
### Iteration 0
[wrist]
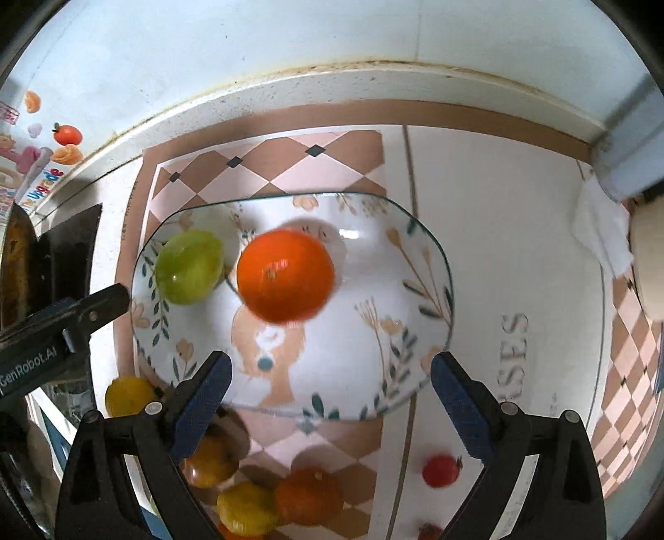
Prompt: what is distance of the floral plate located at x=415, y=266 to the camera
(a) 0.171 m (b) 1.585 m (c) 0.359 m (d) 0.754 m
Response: a

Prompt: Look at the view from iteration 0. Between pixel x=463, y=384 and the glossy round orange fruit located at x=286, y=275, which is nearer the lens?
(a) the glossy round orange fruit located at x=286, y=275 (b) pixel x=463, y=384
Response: b

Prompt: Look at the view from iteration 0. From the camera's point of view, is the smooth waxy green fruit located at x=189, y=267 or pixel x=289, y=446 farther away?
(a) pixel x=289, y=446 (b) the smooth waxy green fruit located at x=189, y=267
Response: a


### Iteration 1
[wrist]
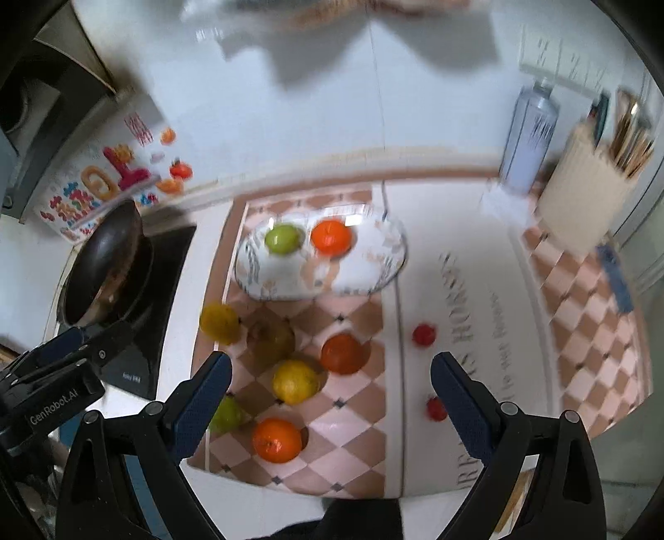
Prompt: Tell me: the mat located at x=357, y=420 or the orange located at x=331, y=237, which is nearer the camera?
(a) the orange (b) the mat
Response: b

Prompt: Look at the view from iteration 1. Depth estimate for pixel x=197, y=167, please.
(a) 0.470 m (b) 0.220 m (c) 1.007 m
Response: a

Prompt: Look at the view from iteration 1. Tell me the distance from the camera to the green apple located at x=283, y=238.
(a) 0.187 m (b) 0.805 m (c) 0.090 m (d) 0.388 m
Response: d

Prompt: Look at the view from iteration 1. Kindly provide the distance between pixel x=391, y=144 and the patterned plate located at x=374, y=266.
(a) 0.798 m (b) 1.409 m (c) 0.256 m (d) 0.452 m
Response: c

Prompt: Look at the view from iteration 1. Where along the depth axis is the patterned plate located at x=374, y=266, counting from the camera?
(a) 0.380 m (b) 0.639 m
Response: a

